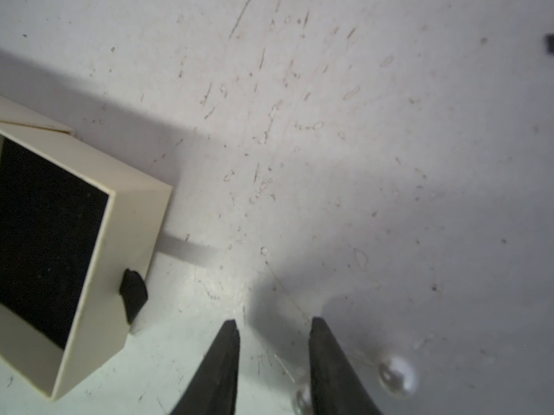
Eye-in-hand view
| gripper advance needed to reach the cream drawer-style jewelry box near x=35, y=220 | 2.8 cm. |
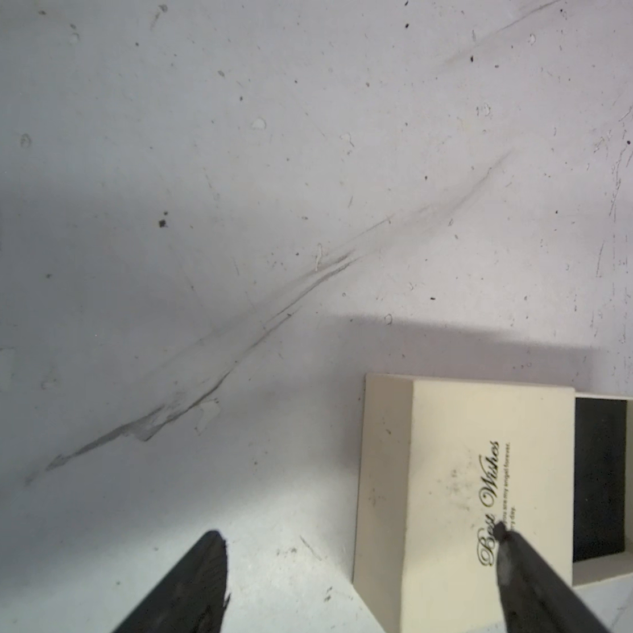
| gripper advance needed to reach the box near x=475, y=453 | 4.1 cm. |
